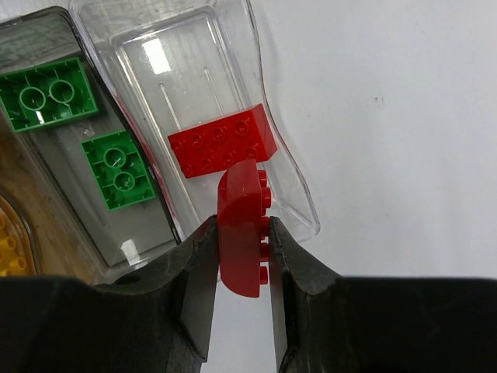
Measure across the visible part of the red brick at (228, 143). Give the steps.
True size ≈ 6.4 cm
Edges: (179, 161), (270, 129)
Apparent size = √((270 − 179)² + (161 − 129)²) = 96 px
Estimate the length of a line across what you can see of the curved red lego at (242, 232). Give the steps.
True size ≈ 6.7 cm
Edges: (240, 294), (245, 160)
Apparent size = √((245 − 240)² + (294 − 160)²) = 134 px
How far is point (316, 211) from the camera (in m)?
0.26
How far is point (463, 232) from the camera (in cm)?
30.9
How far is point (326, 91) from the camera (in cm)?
23.8
